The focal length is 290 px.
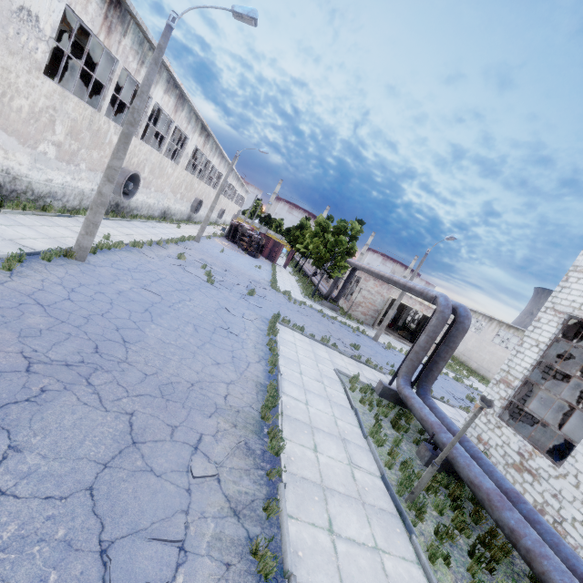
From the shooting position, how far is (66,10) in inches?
693

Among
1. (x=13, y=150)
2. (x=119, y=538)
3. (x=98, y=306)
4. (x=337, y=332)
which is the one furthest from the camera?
(x=337, y=332)

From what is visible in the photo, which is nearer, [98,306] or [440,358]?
[98,306]

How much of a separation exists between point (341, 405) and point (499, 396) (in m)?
7.77

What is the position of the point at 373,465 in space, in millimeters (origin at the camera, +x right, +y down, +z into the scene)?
(2259, 4756, 7988)

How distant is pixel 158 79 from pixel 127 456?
21137 mm

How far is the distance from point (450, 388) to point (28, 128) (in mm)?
28931

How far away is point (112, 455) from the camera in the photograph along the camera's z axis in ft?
15.3

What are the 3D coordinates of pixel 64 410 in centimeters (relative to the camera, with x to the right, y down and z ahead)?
(-388, 203, 498)

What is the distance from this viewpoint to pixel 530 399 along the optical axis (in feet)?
44.3

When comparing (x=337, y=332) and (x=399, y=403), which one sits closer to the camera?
(x=399, y=403)

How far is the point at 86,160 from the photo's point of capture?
1529 cm

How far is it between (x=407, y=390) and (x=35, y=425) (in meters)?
11.5

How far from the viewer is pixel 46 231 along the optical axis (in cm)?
1183

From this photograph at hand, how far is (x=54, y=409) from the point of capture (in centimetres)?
491

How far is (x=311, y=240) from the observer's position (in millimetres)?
41812

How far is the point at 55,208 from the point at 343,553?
17956mm

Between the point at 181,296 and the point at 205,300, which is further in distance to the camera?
the point at 205,300

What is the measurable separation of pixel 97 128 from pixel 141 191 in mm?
7748

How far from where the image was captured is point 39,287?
7.98 metres

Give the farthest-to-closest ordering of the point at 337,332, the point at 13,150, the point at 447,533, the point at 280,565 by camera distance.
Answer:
1. the point at 337,332
2. the point at 13,150
3. the point at 447,533
4. the point at 280,565

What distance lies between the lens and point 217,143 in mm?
32969

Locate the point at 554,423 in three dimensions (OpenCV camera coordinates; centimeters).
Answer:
(1249, 625, 1385)
